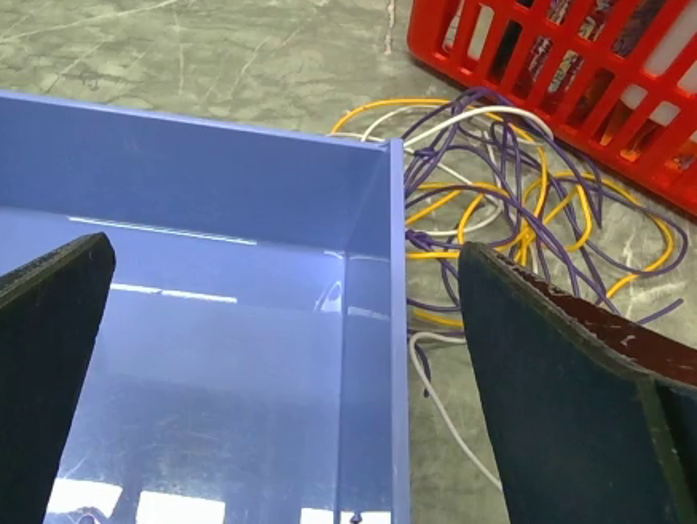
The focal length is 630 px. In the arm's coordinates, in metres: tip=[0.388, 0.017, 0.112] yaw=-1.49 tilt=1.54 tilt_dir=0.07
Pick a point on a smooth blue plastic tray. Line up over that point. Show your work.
Smooth blue plastic tray: pixel (238, 430)
Going straight down, the gripper lands at: (255, 388)
Error right in the image ~ -0.005 m
Error up in the image ~ -0.015 m
Image right, in the arm's axes = (cos(yaw), sin(yaw)) = (cos(-1.49), sin(-1.49)) = (0.081, -0.997)
Image up, in the arm's axes = (-sin(yaw), cos(yaw)) = (0.997, 0.081)
Move = error right * image right + error up * image up = -0.005 * (0.081, -0.997) + (-0.015) * (0.997, 0.081) = (-0.015, 0.004) m
Goal = tip + move = (0.388, 0.017) + (-0.015, 0.004) = (0.373, 0.021) m
Distance to move = sqrt((-0.015)**2 + 0.004**2) = 0.016 m
Already lined up (within 0.02 m)? 0.016 < 0.02, so yes
